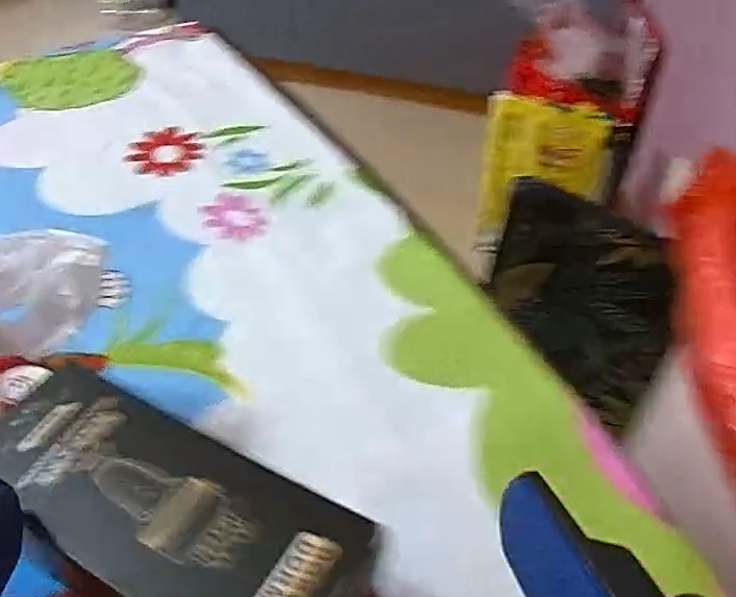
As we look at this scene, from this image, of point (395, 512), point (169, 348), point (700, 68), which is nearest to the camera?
point (395, 512)

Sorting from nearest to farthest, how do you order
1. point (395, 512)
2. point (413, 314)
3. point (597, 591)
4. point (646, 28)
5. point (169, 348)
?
point (597, 591)
point (395, 512)
point (169, 348)
point (413, 314)
point (646, 28)

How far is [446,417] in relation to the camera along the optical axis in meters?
0.183

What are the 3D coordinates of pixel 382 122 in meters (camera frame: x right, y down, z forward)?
(0.043, -0.448, 1.598)

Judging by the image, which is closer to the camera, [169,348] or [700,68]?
[169,348]

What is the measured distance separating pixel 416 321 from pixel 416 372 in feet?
0.072

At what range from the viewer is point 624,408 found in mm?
496

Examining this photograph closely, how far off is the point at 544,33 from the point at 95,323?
1.435 metres

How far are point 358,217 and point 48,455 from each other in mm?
161

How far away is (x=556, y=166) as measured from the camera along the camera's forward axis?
3.519 feet

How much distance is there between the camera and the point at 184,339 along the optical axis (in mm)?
195

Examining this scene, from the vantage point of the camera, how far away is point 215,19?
5.392ft

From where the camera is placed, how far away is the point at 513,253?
19.25 inches

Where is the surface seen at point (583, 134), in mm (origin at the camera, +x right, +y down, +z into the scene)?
(369, -272, 1017)

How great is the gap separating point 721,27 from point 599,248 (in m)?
0.652

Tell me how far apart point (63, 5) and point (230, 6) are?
1224 millimetres

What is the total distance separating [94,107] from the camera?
0.307 metres

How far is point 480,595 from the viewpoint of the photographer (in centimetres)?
14.3

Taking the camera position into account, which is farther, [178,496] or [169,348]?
[169,348]

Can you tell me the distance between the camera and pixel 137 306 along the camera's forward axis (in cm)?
20.4

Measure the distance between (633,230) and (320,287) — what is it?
31.4 centimetres

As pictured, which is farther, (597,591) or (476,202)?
(476,202)

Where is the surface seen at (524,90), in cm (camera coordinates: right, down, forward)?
(35.4, -45.1, 132.7)
